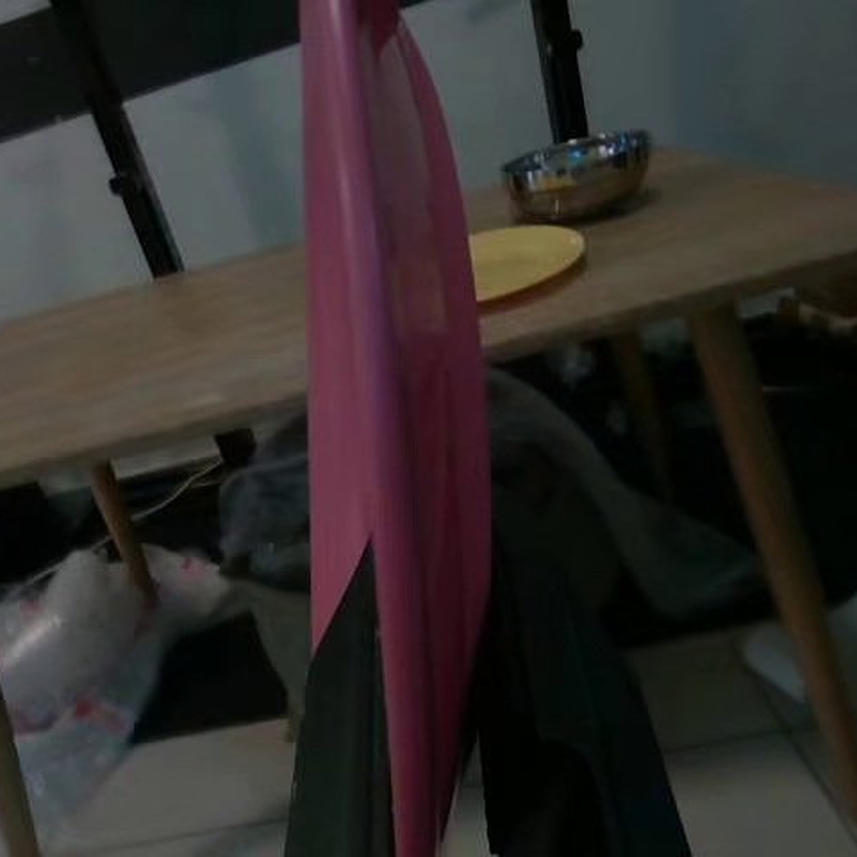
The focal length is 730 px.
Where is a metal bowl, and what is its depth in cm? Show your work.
Position in the image: (582, 177)
Edge pixels: (509, 195), (646, 161)
Apparent size = sqrt((646 - 509)^2 + (195 - 161)^2) = 141 px
Physical size ≈ 14.1 cm
Distance = focal length * physical size / apparent size = 730 * 14.1 / 141 = 73.0 cm
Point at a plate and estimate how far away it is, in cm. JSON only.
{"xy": [524, 257], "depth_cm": 65.5}
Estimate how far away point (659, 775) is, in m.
0.07
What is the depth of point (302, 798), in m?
0.07
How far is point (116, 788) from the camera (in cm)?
105.2
